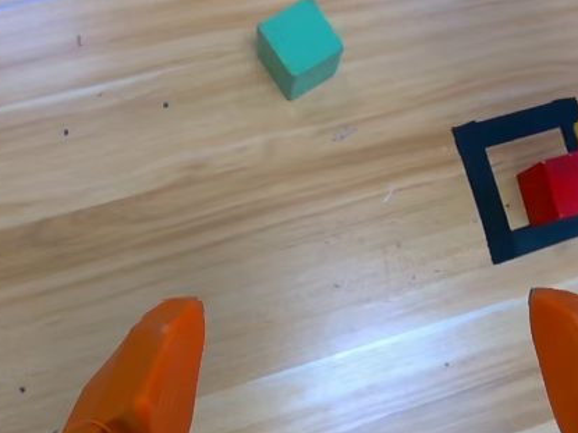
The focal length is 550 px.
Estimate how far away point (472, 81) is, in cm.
39.8
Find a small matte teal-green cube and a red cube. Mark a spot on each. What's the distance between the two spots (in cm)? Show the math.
Small matte teal-green cube: pixel (300, 48), depth ≈ 34.0 cm
Red cube: pixel (560, 188), depth ≈ 35.9 cm
Gap in the image plane ≈ 19.0 cm
Depth gap = 35.9 - 34.0 = 1.9 cm
Straight-line distance = sqrt(gap in the image plane^2 + depth gap^2) = sqrt(19.0^2 + 1.9^2) = 19.1 cm
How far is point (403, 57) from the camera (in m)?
0.39
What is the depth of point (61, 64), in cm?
35.9
